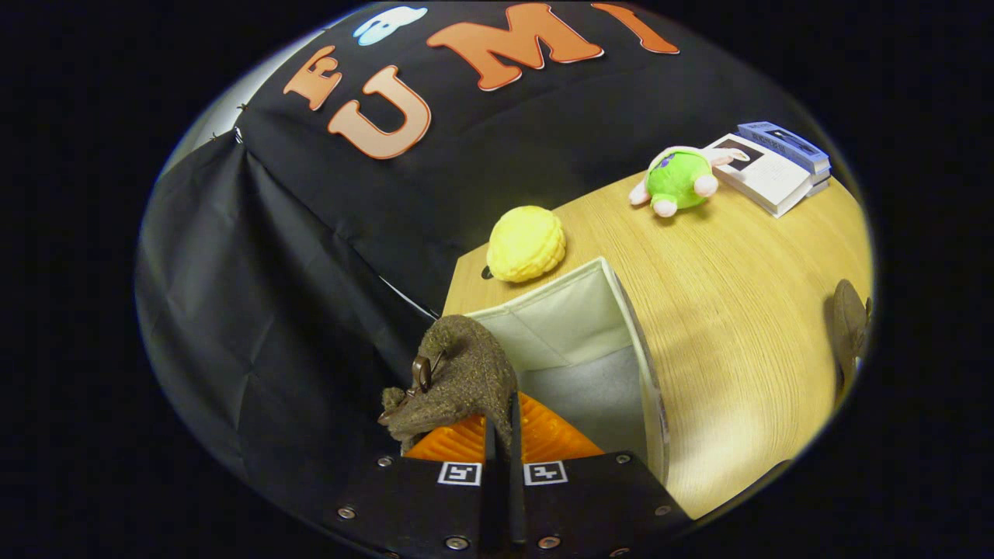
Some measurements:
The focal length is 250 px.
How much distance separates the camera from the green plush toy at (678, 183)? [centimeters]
29.0cm
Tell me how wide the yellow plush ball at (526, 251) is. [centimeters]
13.3cm
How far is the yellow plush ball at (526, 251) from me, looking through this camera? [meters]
0.413m
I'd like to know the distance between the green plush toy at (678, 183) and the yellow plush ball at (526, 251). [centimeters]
28.6cm
